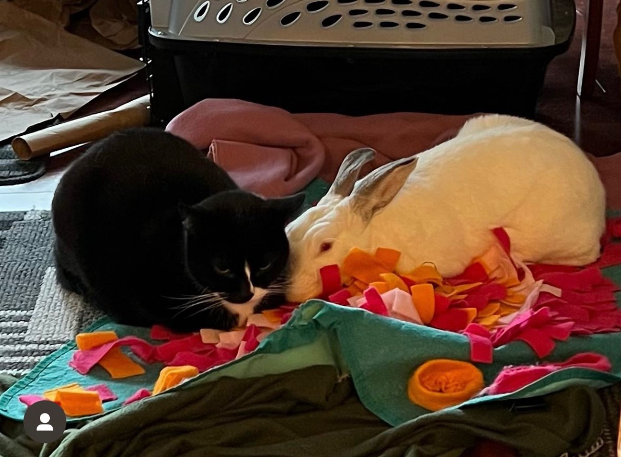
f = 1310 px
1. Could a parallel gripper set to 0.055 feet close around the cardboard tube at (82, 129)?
No.
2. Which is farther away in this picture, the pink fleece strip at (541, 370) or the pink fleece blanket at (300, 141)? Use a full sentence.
Between the pink fleece blanket at (300, 141) and the pink fleece strip at (541, 370), the one that lies farther from the camera is the pink fleece blanket.
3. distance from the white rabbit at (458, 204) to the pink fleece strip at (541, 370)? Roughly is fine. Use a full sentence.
A straight line from the white rabbit at (458, 204) to the pink fleece strip at (541, 370) would be 1 foot long.
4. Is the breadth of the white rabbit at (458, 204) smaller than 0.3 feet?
No.
